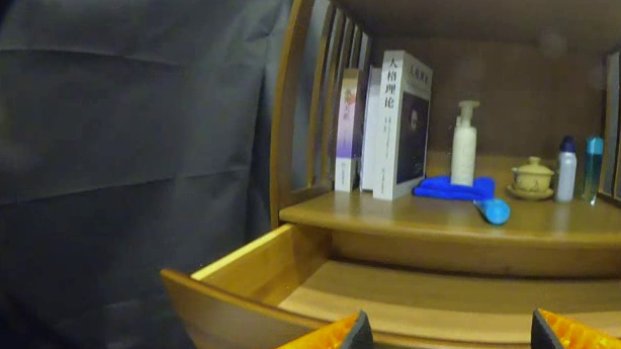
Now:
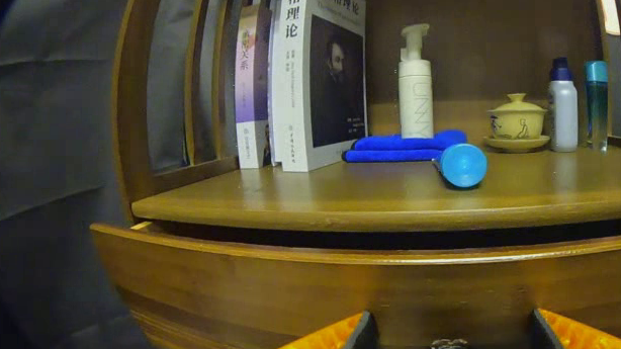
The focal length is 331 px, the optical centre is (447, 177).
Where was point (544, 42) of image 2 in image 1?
[561, 112]
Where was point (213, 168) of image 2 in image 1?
[322, 188]
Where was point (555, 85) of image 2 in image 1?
[562, 155]
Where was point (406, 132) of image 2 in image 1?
[455, 178]
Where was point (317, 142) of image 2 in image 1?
[398, 180]
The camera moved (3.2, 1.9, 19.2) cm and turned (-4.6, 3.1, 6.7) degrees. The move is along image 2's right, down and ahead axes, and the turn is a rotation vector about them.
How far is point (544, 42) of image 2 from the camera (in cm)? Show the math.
Match in image 1: (561, 112)
Lens distortion: too large to triangulate
Estimated depth ≈ 48.8 cm
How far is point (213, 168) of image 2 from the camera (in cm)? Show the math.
Match in image 1: (322, 188)
Lens distortion: too large to triangulate
Estimated depth ≈ 31.2 cm
